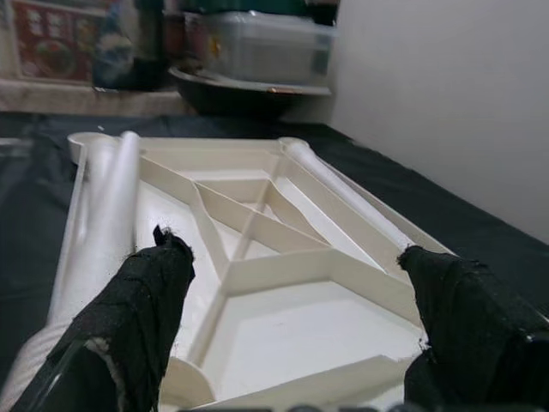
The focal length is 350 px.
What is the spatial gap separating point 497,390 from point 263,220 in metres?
0.297

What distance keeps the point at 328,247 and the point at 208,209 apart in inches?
5.73

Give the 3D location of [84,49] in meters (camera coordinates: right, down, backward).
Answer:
(-0.541, -0.437, -0.971)

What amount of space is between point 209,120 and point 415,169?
469 millimetres

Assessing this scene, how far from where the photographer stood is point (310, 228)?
0.394 meters

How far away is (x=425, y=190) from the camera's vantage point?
0.603 metres

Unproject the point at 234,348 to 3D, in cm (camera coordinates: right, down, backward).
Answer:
(-2.9, 9.7, -23.8)

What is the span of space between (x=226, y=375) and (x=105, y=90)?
1011 millimetres

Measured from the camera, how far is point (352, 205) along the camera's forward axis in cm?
43.0

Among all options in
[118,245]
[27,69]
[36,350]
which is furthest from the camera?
[27,69]

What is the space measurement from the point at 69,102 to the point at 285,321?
3.278 feet

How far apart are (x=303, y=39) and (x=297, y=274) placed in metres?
0.671

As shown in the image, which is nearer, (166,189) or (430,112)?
(166,189)

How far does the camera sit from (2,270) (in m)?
0.279

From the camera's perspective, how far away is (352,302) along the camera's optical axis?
0.302m

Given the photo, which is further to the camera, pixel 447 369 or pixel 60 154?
pixel 60 154

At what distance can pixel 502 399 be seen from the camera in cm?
6.6

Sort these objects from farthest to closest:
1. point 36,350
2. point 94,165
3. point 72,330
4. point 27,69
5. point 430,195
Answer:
point 27,69 > point 430,195 > point 94,165 > point 36,350 > point 72,330

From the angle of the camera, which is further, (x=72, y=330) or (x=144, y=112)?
(x=144, y=112)

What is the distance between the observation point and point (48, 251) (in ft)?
1.010

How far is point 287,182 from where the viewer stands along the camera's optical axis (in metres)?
0.524

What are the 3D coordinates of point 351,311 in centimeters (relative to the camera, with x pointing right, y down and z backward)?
(6.2, 8.8, -29.2)

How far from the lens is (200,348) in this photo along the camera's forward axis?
22.5cm
